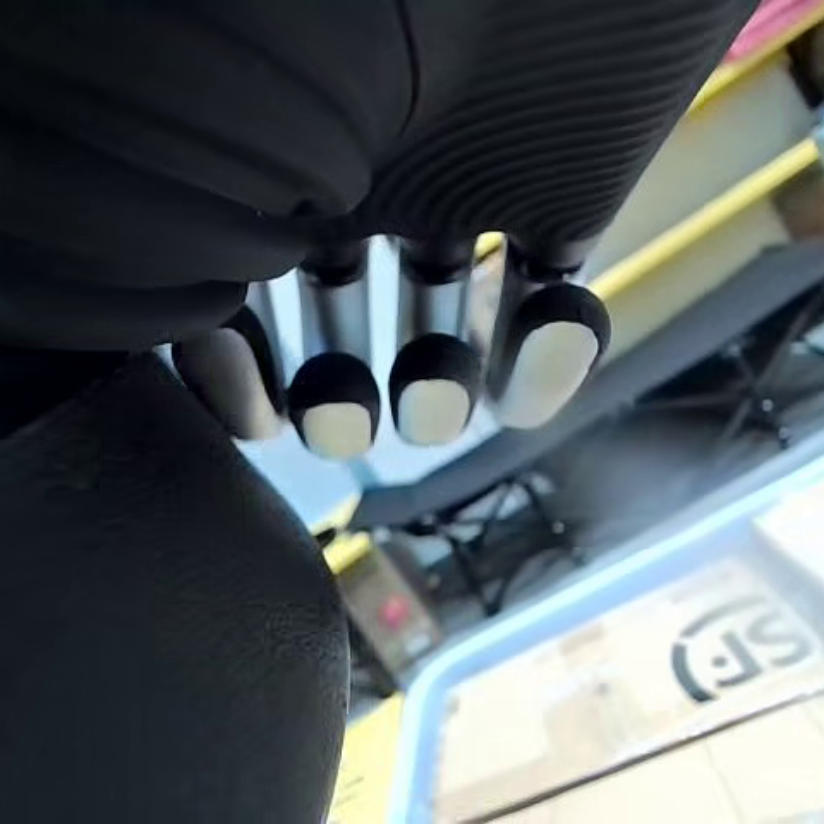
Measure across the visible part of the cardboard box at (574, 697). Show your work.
True size ≈ 27.3 cm
Endpoints: (442, 746), (797, 617)
Apparent size = sqrt((797 - 442)^2 + (746 - 617)^2) = 378 px
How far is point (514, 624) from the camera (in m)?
0.51
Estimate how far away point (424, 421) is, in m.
0.12
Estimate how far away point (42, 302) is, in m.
0.06
